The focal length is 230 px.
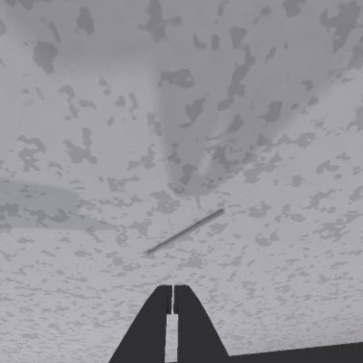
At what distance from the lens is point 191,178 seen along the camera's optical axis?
132 millimetres

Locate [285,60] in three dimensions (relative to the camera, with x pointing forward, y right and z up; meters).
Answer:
(0.092, 0.041, 0.048)

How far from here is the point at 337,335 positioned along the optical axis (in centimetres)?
38.7

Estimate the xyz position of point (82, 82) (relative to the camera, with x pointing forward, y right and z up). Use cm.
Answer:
(9.4, -4.0, 4.0)

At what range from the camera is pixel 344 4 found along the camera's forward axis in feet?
0.27

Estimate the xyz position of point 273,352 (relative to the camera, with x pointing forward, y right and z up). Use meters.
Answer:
(0.439, 0.176, -0.326)

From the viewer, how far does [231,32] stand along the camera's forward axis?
0.09m

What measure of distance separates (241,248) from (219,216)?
0.168ft

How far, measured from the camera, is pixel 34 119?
10.4 cm

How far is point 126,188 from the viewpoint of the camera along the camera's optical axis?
13.5 cm

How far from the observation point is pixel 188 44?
0.09 m

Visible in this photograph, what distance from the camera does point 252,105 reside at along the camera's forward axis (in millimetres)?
104

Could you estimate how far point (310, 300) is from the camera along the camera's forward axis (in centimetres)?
27.0
